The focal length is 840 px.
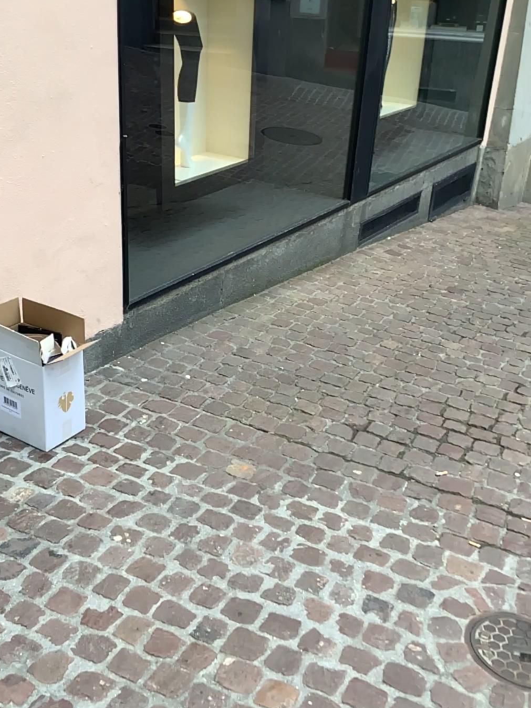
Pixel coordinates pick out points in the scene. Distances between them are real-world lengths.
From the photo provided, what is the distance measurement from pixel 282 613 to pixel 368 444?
104cm

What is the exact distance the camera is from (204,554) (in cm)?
246

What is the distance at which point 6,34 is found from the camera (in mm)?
2589

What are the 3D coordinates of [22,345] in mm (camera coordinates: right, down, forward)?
(-816, -28, 2784)

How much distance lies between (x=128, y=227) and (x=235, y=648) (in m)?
2.89

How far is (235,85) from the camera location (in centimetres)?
438

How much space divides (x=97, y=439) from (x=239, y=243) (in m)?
1.76

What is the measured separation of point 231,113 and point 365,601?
2.88 metres

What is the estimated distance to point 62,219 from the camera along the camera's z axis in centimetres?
305

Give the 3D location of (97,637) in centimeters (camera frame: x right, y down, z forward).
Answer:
(-43, 72, 211)

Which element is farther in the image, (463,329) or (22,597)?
(463,329)

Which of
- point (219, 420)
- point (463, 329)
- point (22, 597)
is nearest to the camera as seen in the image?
point (22, 597)

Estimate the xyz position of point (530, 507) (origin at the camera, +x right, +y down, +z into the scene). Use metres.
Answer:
(0.90, 0.52, 2.88)

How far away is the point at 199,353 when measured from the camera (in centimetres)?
369

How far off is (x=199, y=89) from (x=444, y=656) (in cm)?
303

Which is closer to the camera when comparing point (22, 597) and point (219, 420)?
point (22, 597)

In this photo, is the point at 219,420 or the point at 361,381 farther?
the point at 361,381

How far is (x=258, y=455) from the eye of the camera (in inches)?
118

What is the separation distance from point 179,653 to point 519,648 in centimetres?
89

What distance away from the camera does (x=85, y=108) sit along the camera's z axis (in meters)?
2.96

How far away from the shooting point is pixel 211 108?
4297 mm

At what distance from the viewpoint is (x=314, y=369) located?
370 centimetres

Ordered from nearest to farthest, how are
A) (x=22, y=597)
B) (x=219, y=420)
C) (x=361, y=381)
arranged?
(x=22, y=597)
(x=219, y=420)
(x=361, y=381)
